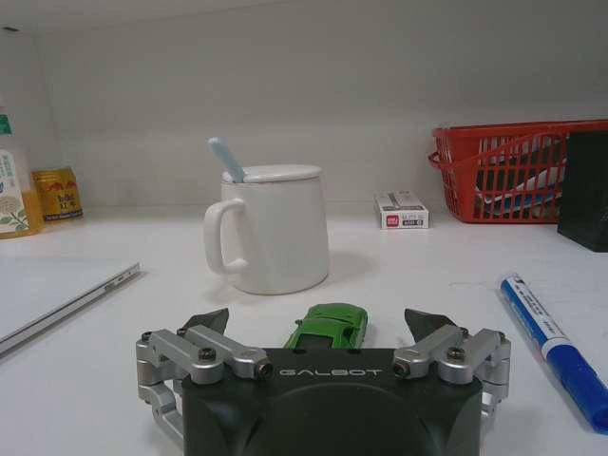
quick q: the white mug @ (271, 228) under 500 mm from the cam?
a) Yes b) No
a) Yes
quick q: point (376, 63) under 280 mm from the cam?
a) No b) Yes
a) No
quick q: the car @ (331, 328) under 500 mm from the cam?
a) No b) Yes
b) Yes
